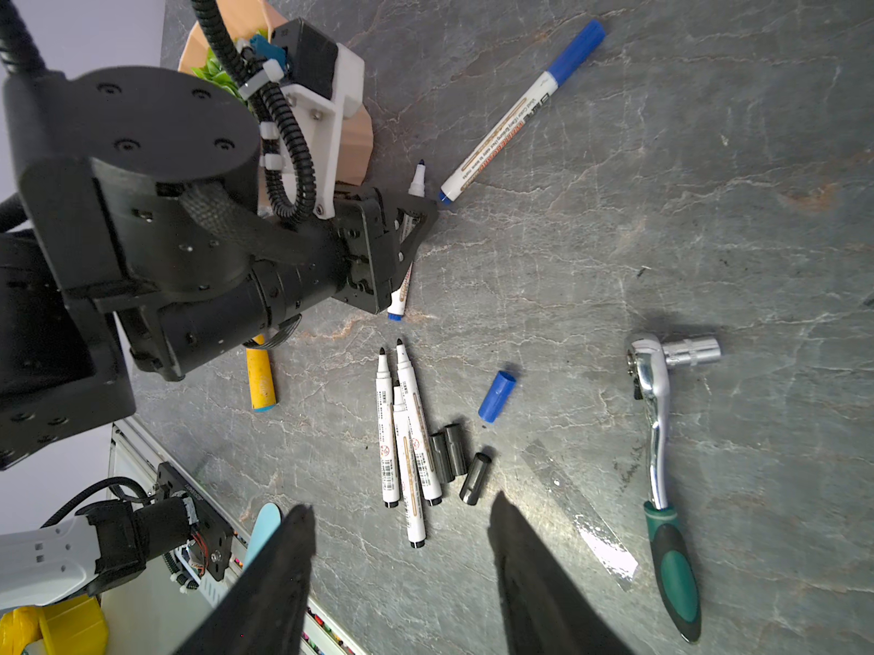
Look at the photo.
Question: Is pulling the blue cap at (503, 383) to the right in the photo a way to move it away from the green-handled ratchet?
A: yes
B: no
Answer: B

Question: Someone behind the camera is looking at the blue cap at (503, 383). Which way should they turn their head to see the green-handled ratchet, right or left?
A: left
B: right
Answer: B

